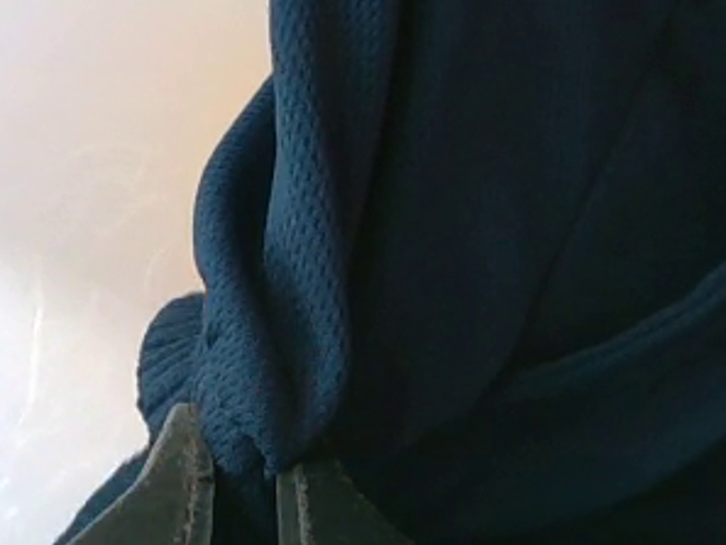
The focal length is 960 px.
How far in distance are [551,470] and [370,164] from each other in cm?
8.0

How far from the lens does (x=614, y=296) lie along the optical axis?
0.633ft

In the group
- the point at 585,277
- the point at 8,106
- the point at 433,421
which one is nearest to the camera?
the point at 433,421

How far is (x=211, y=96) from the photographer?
77.8 cm

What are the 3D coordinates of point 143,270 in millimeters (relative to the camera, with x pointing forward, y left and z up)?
(710, 166, 2)

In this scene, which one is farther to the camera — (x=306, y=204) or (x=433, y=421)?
(x=433, y=421)

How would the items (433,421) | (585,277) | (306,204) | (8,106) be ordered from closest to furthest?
(306,204) → (433,421) → (585,277) → (8,106)

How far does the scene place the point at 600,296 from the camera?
191 mm

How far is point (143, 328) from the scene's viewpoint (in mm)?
699

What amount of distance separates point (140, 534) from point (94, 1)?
0.72m

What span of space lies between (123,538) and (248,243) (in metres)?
0.05

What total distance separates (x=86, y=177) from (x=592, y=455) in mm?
582

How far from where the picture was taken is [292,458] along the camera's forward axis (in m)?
0.12

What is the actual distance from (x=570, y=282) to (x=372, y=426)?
55 millimetres

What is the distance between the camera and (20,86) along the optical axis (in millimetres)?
697

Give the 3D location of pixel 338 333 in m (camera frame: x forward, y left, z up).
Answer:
(0.125, 0.003, -0.008)

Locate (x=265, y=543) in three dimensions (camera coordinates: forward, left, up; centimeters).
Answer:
(11.2, 1.2, -3.2)

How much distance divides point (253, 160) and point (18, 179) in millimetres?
596

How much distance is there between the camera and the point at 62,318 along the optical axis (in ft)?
2.20

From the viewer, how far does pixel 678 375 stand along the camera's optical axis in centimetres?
19.9

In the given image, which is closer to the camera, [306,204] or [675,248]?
[306,204]

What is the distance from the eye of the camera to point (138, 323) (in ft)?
2.29

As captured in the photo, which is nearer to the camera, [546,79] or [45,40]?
[546,79]
